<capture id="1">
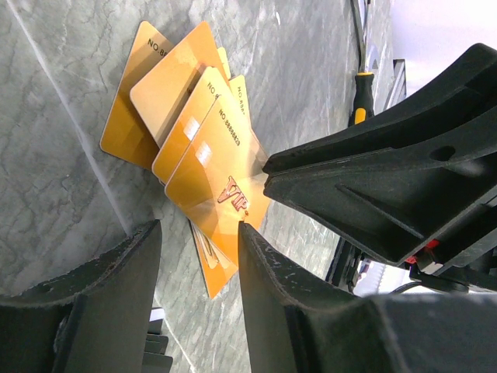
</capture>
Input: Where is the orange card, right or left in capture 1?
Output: left
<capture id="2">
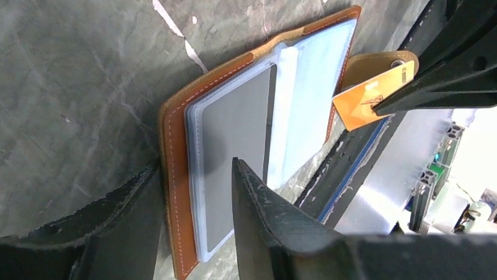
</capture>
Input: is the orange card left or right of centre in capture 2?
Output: right
